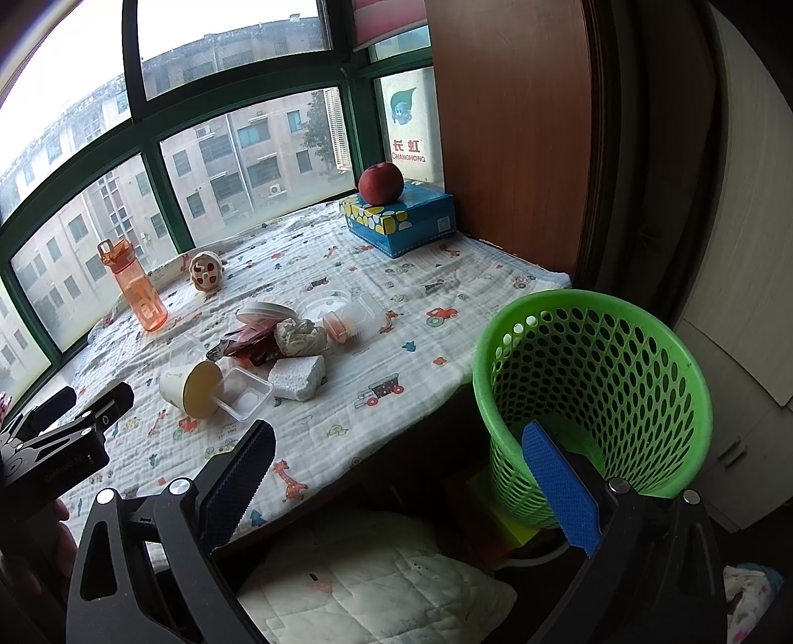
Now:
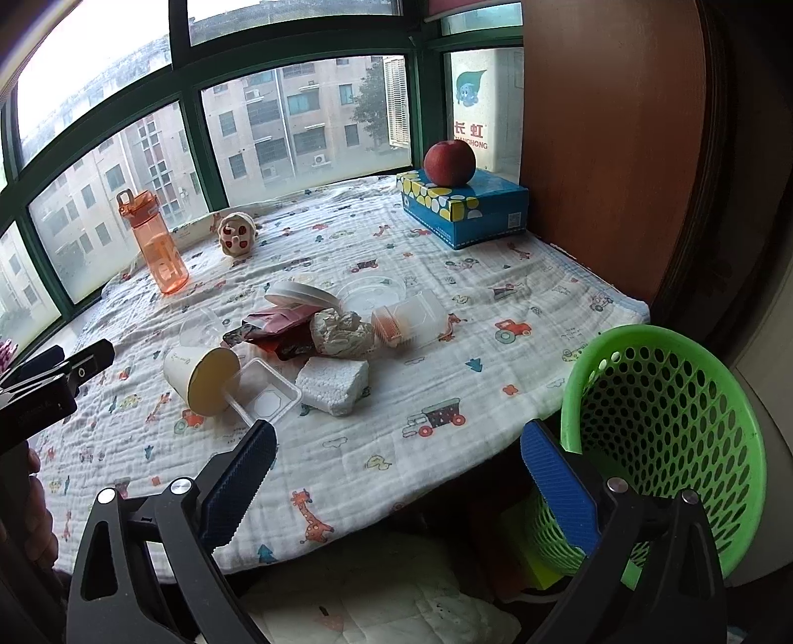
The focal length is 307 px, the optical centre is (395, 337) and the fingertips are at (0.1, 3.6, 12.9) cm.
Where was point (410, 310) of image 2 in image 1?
[353, 311]
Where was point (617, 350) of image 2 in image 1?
[531, 315]
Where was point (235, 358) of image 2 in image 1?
[218, 370]
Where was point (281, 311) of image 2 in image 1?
[250, 326]
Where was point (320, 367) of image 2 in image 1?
[286, 365]
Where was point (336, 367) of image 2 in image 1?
[298, 363]
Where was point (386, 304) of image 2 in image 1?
[334, 310]
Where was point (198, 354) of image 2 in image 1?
[187, 369]
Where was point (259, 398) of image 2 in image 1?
[240, 399]
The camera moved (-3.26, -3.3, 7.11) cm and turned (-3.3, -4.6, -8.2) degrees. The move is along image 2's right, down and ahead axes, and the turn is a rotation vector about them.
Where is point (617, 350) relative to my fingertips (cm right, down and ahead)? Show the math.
Same point in image 1: (531, 315)
Lens distortion: too large to triangulate
Depth ≈ 24.2 cm
Right of the camera ≈ 21.8 cm
Down from the camera ≈ 1.3 cm
From the fingertips = (right, down, depth) - fingertips = (21.8, 1.3, 24.2) - (0.1, 3.6, 12.9) = (21.7, -2.3, 11.3) cm
Between the fingers? no
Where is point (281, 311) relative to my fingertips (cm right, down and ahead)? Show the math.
Same point in image 1: (250, 326)
Lens distortion: too large to triangulate
Depth ≈ 29.6 cm
Right of the camera ≈ -11.7 cm
Down from the camera ≈ -2.6 cm
From the fingertips = (right, down, depth) - fingertips = (-11.7, -2.6, 29.6) - (0.1, 3.6, 12.9) = (-11.8, -6.2, 16.7) cm
Between the fingers? no
